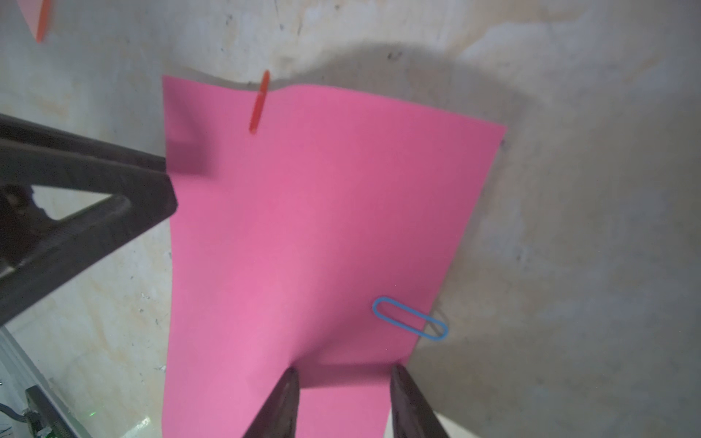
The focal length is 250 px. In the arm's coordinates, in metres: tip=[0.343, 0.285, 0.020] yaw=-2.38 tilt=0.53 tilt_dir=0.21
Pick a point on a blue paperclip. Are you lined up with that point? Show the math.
Blue paperclip: at (410, 319)
Where the gripper would land: (350, 369)
Error right in the picture: about 0.021 m
Error up in the picture: about 0.025 m
Picture right, in the arm's axes = (cos(yaw), sin(yaw)) = (cos(-2.38), sin(-2.38)) = (-0.724, -0.690)
Picture up, in the arm's axes = (-sin(yaw), cos(yaw)) = (0.690, -0.724)
Move = error right * picture right + error up * picture up = 0.021 * (-0.724, -0.690) + 0.025 * (0.690, -0.724) = (0.002, -0.033) m
Goal = tip + move = (0.343, 0.285) + (0.002, -0.033) = (0.345, 0.252) m
Length of the move = sqrt(0.002^2 + (-0.033)^2) = 0.033 m
Lined up (within 0.02 m)? 0.033 >= 0.02, so no
